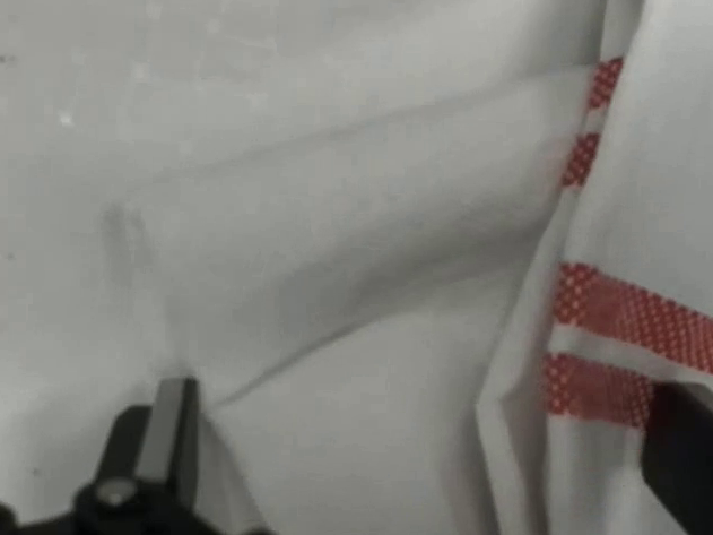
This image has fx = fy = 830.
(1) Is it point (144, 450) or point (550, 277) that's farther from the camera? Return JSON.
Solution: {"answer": "point (550, 277)"}
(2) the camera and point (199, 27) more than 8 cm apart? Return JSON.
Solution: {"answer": true}
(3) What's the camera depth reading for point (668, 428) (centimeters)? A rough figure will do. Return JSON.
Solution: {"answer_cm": 16}
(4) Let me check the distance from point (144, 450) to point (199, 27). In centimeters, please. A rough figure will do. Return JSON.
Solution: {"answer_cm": 8}
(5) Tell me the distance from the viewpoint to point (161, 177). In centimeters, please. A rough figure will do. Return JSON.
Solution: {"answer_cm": 16}
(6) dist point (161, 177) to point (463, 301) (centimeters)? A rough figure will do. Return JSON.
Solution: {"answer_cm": 6}
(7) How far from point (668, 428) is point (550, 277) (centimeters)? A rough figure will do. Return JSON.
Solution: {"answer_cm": 4}
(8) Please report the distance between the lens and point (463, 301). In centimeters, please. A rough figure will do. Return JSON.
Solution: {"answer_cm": 16}
